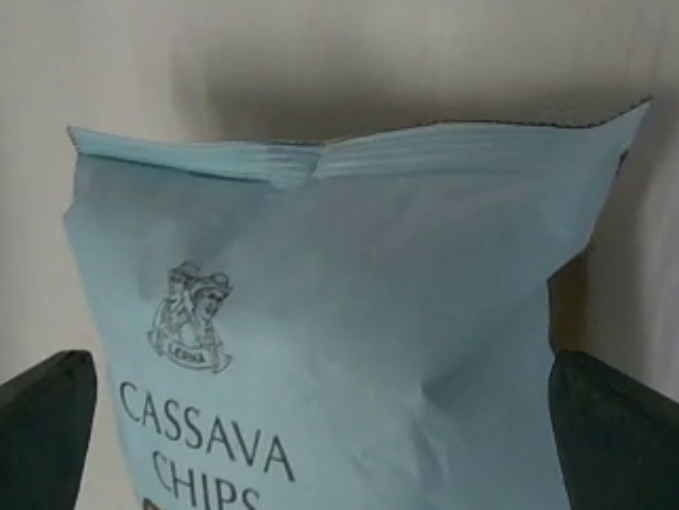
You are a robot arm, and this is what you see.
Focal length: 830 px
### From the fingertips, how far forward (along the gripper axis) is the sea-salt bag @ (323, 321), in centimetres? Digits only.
2.1

